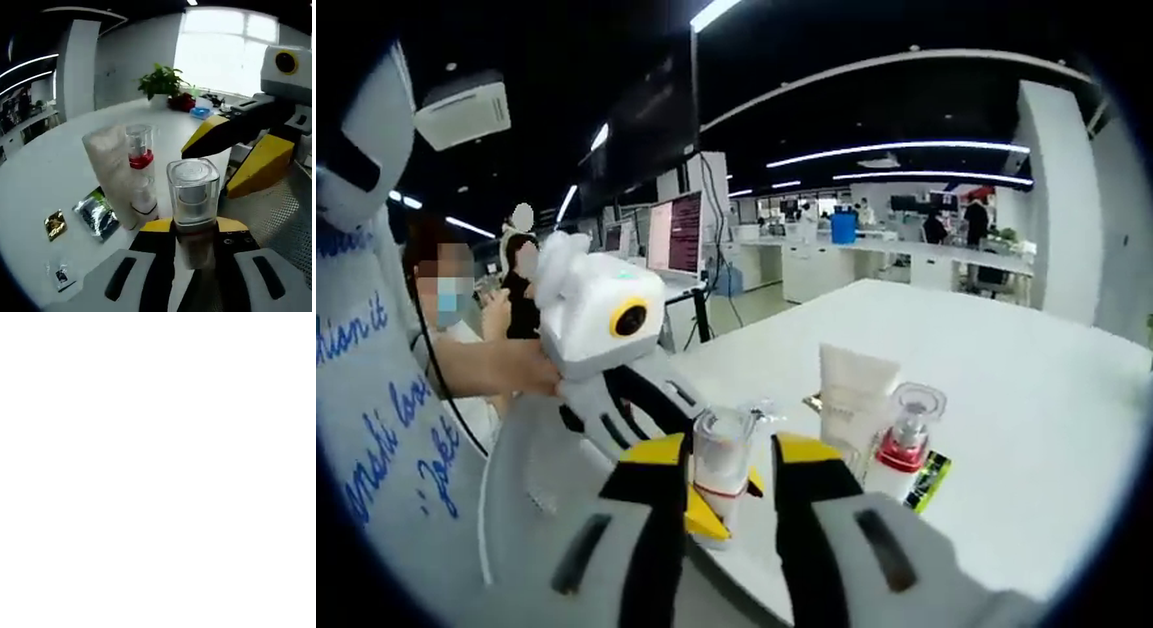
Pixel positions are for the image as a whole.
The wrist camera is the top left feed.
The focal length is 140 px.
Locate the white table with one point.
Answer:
(40,182)

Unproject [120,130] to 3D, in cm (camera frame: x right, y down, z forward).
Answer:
(-3.9, -2.7, 14.5)

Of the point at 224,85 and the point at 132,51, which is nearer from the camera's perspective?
the point at 224,85

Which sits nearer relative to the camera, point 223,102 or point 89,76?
point 223,102

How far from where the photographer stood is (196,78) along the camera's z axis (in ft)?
6.501

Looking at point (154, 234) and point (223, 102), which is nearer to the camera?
point (154, 234)

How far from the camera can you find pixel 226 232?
0.071 m

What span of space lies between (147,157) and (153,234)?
116mm

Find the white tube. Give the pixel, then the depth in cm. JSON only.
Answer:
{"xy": [113, 172], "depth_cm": 14.1}

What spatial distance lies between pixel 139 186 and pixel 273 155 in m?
0.134

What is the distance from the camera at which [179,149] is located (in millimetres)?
468

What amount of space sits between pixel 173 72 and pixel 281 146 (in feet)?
3.374

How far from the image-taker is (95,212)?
0.829 feet

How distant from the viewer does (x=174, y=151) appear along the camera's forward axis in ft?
1.493

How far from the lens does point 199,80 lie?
1980 mm

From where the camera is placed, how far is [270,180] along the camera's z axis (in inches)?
2.22

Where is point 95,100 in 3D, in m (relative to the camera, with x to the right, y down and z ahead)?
(-1.587, -1.359, 3.044)

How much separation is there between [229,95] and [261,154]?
86.55 inches

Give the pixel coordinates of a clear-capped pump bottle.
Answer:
(193,196)

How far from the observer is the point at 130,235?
21.3 cm
